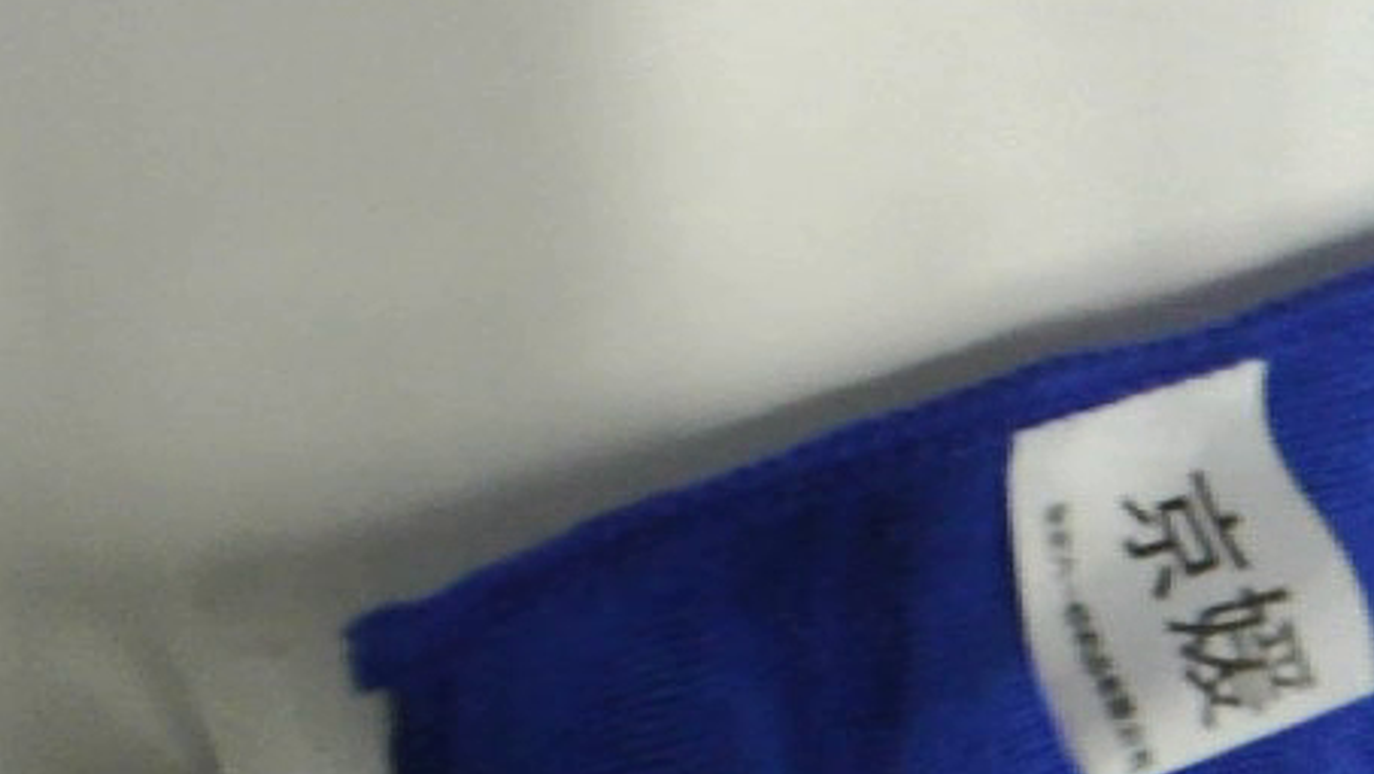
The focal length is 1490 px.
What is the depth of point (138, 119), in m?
0.11
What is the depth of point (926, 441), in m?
0.13
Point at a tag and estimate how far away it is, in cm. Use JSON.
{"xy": [1193, 605], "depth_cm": 13.1}
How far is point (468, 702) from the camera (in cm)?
12.3
